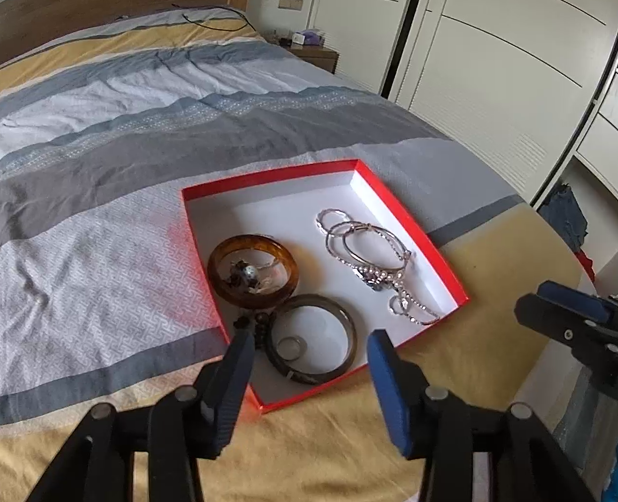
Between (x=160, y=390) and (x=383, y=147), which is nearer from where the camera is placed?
(x=160, y=390)

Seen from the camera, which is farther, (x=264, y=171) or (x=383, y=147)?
(x=383, y=147)

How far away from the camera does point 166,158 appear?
1.118 ft

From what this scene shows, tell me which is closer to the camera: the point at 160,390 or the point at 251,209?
the point at 160,390

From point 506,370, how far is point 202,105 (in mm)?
577

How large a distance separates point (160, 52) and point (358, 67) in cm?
107.7

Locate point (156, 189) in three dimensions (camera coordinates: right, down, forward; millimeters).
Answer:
(-171, -70, 299)

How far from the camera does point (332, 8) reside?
1.385 metres

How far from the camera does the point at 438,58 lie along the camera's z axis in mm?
1035

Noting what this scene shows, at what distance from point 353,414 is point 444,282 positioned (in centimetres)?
15.2

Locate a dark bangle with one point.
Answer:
(312,344)

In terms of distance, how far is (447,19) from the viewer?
897mm

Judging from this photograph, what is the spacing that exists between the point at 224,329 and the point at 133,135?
14.23 inches

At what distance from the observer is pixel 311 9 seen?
1508 mm

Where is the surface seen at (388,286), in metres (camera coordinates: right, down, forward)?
(0.075, 0.033, 0.274)

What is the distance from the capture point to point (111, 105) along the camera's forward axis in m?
0.451

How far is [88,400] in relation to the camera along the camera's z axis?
0.507ft

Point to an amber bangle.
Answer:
(252, 270)

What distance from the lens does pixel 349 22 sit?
1337 mm
